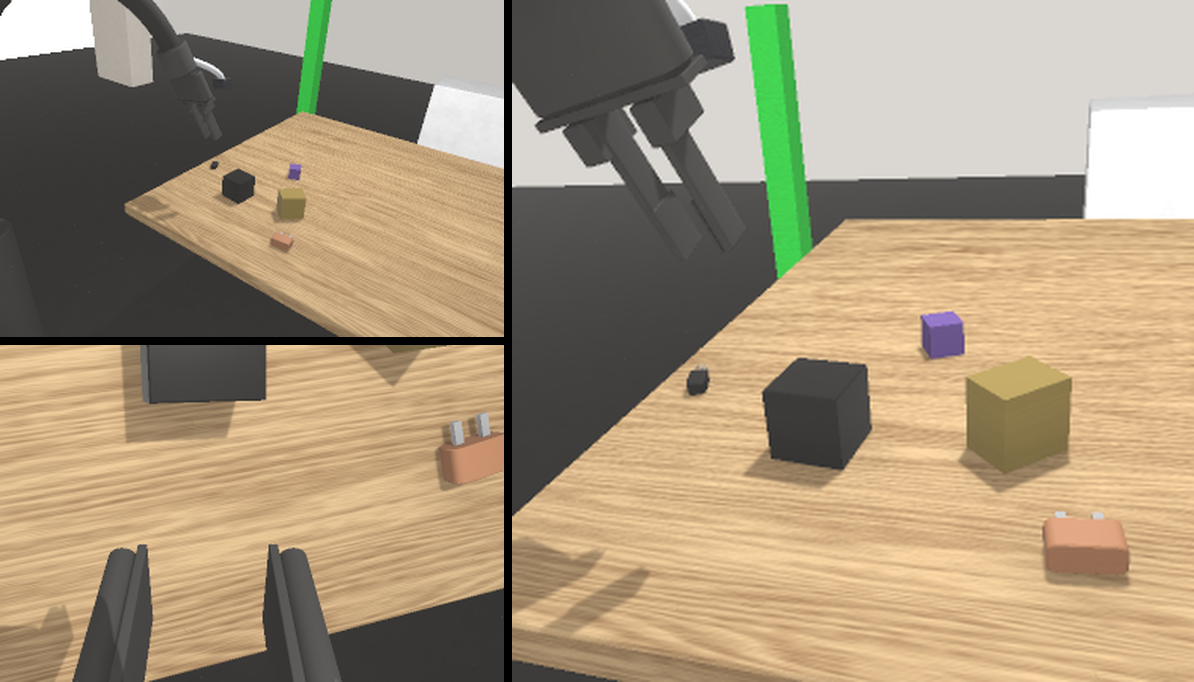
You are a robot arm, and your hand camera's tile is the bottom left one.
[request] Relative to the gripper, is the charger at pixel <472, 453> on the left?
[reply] no
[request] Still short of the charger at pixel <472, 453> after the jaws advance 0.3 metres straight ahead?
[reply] no
